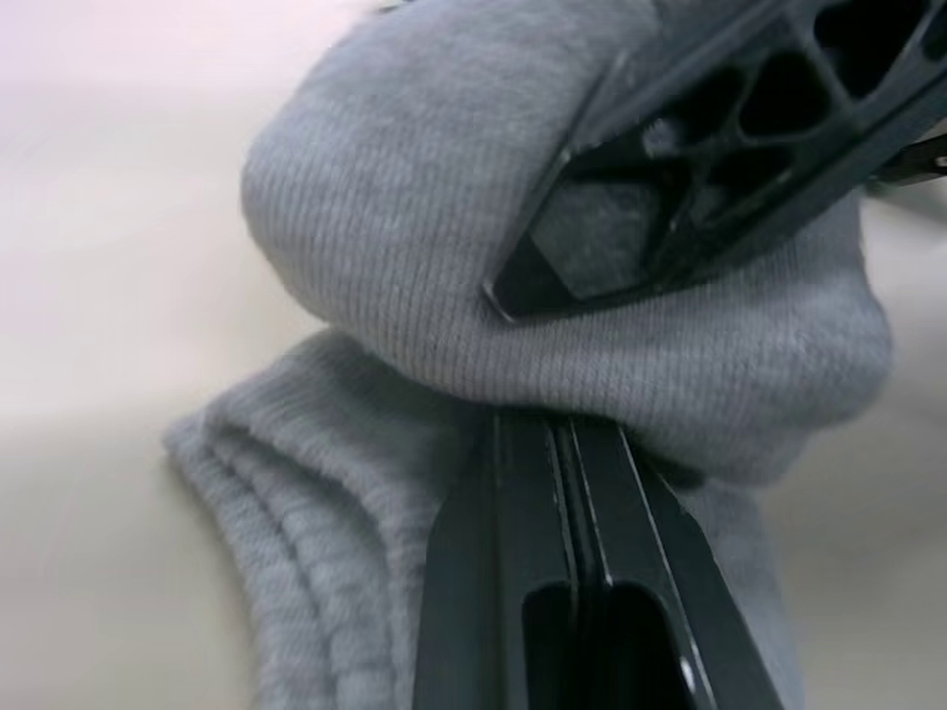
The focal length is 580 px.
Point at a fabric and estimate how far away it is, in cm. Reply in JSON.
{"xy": [392, 170], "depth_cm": 7.1}
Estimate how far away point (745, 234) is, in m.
0.067
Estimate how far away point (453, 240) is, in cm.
7.1
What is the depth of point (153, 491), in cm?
9.2
